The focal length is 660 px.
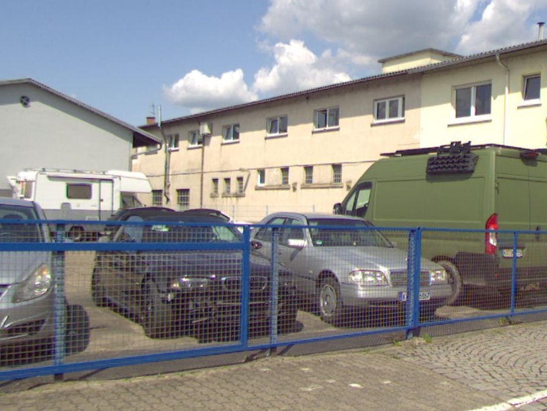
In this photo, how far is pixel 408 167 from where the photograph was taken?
37.6 feet

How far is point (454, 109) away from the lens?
25.0 meters

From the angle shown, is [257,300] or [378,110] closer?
[257,300]

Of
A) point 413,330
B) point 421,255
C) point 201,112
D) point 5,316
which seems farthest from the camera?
point 201,112

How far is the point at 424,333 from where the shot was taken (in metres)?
7.61

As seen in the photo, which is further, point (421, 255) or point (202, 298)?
point (421, 255)

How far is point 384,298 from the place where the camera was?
747 cm

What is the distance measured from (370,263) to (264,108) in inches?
1105

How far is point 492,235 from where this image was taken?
32.3ft

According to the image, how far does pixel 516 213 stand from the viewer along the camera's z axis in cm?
1012

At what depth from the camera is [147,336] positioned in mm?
7374

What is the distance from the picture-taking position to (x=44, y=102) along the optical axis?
3369cm

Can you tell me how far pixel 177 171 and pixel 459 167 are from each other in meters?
34.8

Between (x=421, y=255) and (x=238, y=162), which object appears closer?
(x=421, y=255)

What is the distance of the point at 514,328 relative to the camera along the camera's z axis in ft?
27.5

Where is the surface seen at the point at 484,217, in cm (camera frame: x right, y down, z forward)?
(326, 17, 987)

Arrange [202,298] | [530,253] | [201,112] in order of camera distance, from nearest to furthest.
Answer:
[202,298], [530,253], [201,112]

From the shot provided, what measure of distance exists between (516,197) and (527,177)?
0.51 m

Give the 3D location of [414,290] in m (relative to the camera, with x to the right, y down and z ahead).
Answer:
(1.73, 1.00, 7.90)

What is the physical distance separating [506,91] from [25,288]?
66.6 ft

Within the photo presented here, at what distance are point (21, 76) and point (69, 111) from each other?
270cm

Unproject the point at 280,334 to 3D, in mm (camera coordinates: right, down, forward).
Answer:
(97, 1468, 7825)

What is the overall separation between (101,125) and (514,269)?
29615mm
